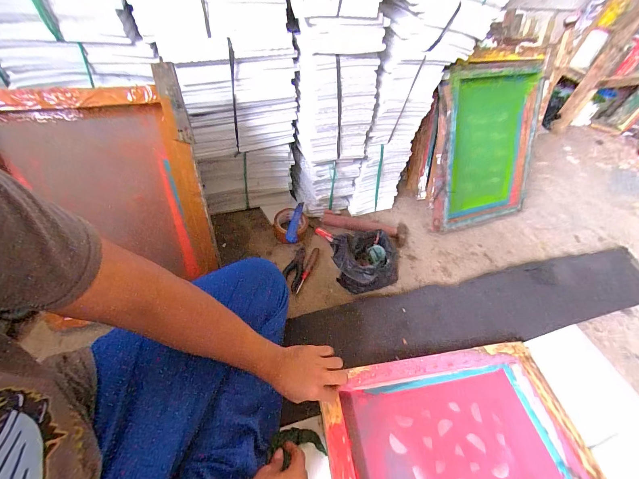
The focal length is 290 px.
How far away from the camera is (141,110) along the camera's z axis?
0.497 meters

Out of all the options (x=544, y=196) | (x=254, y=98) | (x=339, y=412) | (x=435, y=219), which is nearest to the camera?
(x=339, y=412)

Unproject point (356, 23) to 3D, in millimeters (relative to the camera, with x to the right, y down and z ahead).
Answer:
(71, -412, 546)

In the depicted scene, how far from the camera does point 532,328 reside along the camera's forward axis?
70.7cm

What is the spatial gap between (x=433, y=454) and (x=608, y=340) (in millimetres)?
546

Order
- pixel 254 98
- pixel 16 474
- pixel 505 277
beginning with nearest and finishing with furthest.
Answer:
pixel 16 474 → pixel 254 98 → pixel 505 277

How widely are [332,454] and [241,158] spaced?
685 millimetres

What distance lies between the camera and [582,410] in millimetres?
609

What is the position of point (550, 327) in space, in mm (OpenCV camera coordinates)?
(570, 218, 708)

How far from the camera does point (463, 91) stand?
2.520ft

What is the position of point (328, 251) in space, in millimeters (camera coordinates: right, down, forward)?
(25, 34, 820)

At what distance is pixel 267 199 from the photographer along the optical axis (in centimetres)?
90.1

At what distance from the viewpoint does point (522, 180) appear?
3.010 feet

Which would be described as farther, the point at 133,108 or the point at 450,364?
the point at 450,364

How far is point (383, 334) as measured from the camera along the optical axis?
27.36 inches

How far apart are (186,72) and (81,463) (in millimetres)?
642

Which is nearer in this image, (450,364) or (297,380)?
(297,380)

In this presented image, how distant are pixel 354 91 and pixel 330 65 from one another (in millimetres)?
82

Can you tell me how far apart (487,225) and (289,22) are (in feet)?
2.620

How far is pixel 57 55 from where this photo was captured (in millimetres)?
516

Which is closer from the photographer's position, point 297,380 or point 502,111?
point 297,380

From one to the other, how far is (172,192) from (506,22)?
1093 millimetres

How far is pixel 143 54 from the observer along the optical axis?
55.4cm
